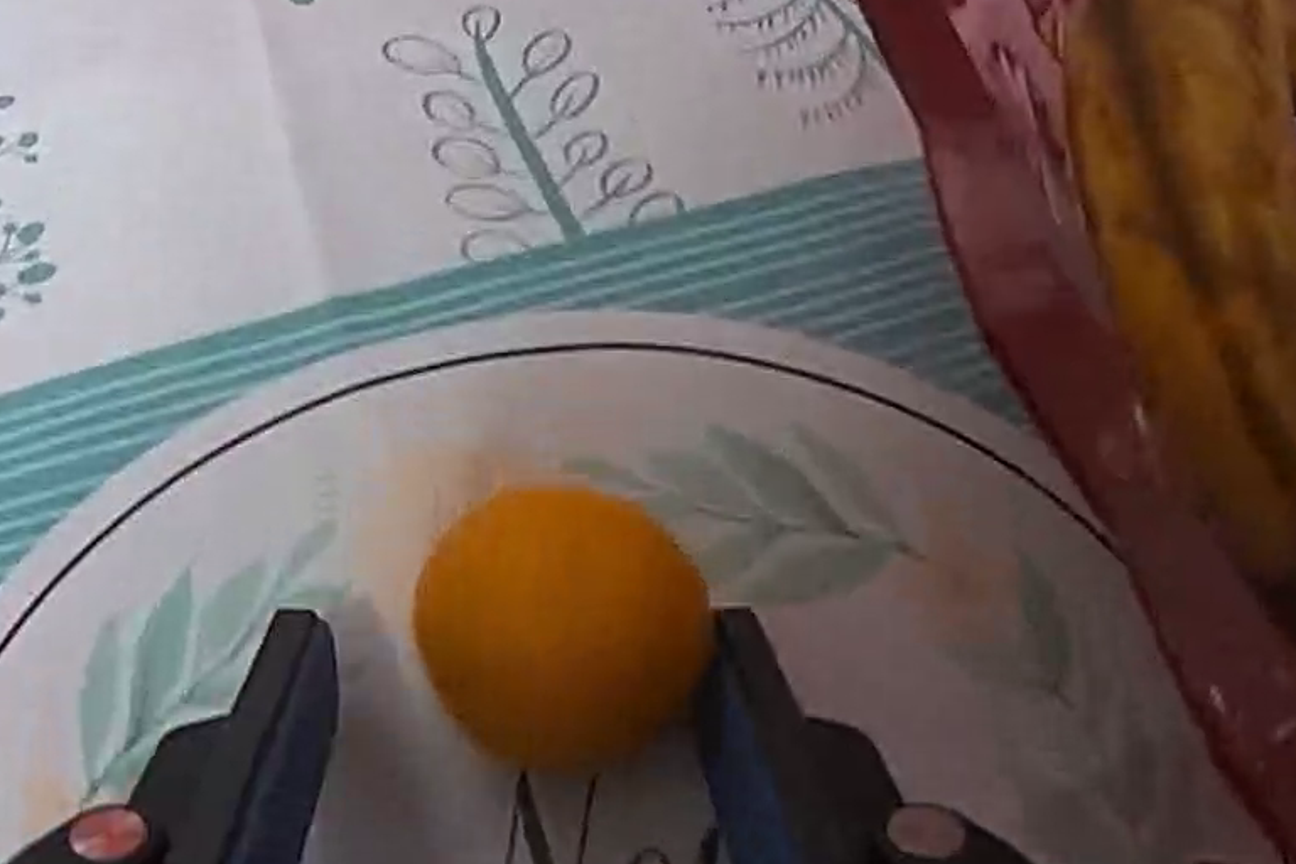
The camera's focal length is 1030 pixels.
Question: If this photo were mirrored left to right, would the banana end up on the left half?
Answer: yes

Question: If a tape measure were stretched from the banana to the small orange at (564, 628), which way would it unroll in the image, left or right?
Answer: left

